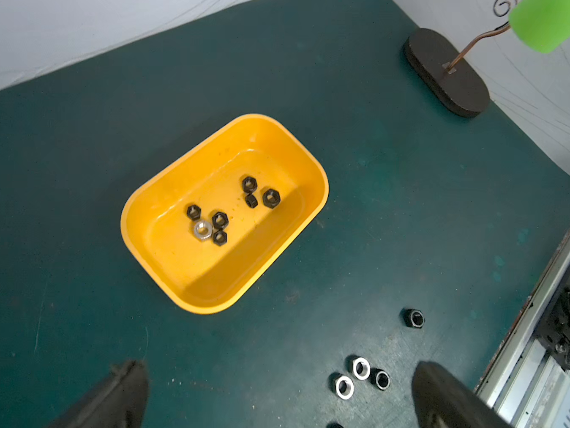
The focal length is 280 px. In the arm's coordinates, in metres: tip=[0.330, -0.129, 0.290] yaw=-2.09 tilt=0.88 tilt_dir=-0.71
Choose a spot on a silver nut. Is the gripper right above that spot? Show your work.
Silver nut: pixel (202, 229)
Spot straight below the gripper: (229, 352)
Offset right in the picture ≈ -0.045 m
Offset up in the picture ≈ 0.143 m
Picture right, in the arm's axes = (cos(yaw), sin(yaw)) = (cos(-2.09), sin(-2.09)) = (-0.496, -0.868)
Picture up, in the arm's axes = (-sin(yaw), cos(yaw)) = (0.868, -0.496)
Move = offset right × picture right + offset up × picture up = -0.045 × (-0.496, -0.868) + 0.143 × (0.868, -0.496) = (0.146, -0.032) m
Target = tip + move = (0.330, -0.129) + (0.146, -0.032) = (0.476, -0.161) m
Distance to move = √(0.146² + (-0.032)²) = 0.149 m
Lined up (within 0.02 m)? 0.149 ≥ 0.02, so no
